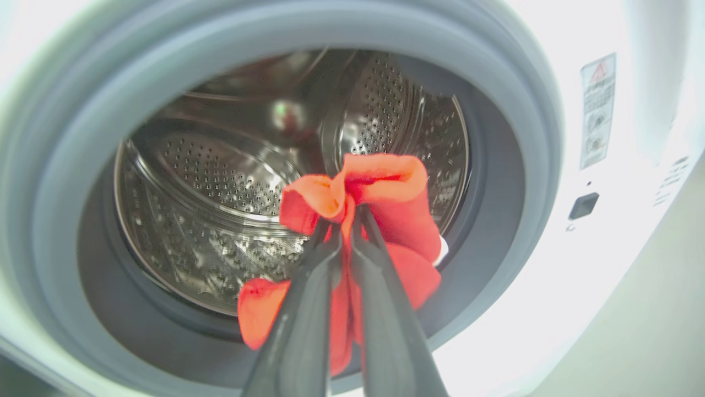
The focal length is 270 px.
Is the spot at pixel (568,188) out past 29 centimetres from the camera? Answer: nope
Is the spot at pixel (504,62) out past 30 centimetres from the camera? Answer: nope
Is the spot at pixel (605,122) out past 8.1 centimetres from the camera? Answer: yep
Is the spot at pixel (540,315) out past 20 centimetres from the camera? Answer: yep
